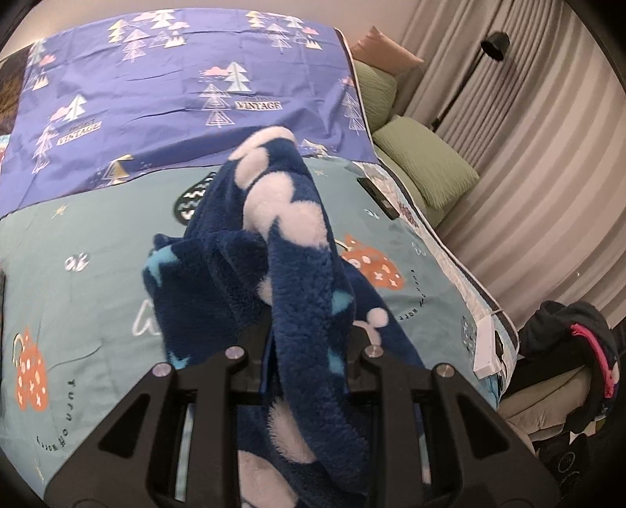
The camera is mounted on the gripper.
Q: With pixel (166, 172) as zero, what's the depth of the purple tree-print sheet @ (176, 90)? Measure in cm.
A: Approximately 11.4 centimetres
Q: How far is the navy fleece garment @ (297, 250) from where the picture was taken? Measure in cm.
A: Approximately 8.5 centimetres
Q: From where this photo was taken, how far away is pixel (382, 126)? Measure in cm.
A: Approximately 119.9 centimetres
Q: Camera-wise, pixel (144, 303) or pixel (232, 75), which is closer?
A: Pixel (144, 303)
